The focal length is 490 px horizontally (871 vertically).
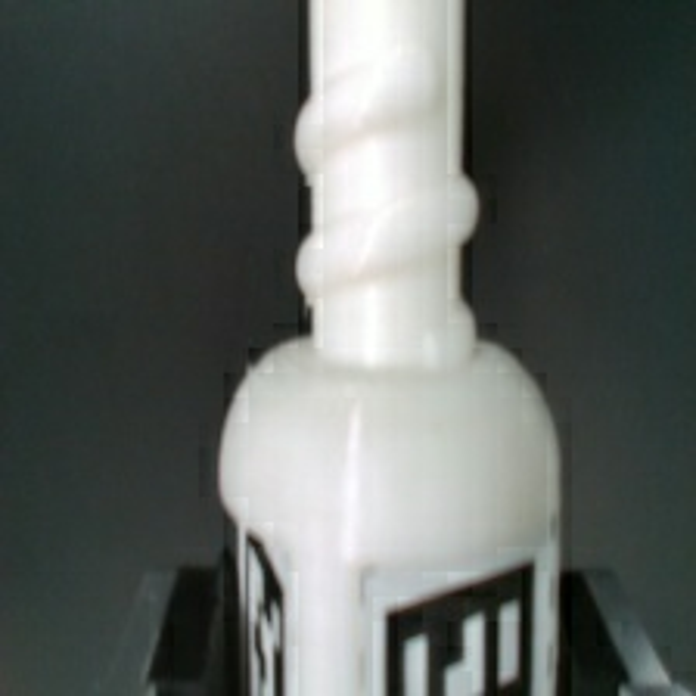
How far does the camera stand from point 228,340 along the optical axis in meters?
0.125

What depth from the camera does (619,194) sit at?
11.8cm

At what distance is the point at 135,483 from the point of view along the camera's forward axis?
0.436ft

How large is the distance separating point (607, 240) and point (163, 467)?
11.8 centimetres

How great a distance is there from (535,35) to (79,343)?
11.9 centimetres

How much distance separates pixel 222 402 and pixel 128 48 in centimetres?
5.2

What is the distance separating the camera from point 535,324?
124 mm

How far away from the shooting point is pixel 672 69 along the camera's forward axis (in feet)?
0.371

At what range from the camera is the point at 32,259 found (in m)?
0.123

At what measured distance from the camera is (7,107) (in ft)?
0.382

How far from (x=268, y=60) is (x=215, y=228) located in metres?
0.026

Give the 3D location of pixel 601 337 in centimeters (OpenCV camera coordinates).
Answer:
(6.2, -0.1, 12.4)

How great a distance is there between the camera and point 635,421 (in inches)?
5.02

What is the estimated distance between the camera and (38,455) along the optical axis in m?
0.132

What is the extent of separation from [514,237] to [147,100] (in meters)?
0.089

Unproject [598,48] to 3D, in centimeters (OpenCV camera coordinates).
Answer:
(5.6, -3.8, 11.3)

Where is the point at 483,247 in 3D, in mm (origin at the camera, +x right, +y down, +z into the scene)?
(32, -13, 120)

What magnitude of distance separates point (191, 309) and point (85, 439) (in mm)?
36
